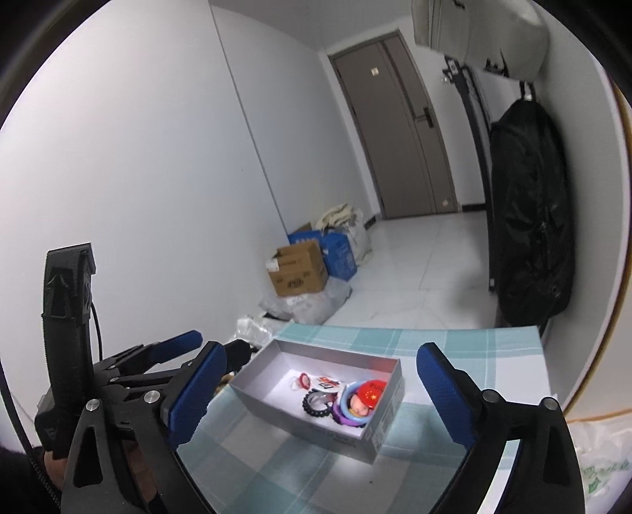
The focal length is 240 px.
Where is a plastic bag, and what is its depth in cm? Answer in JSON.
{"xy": [310, 307], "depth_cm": 113.4}
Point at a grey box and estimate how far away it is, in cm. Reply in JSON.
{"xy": [262, 384], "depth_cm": 30.1}
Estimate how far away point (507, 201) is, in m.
0.321
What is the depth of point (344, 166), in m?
2.102
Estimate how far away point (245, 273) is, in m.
1.207
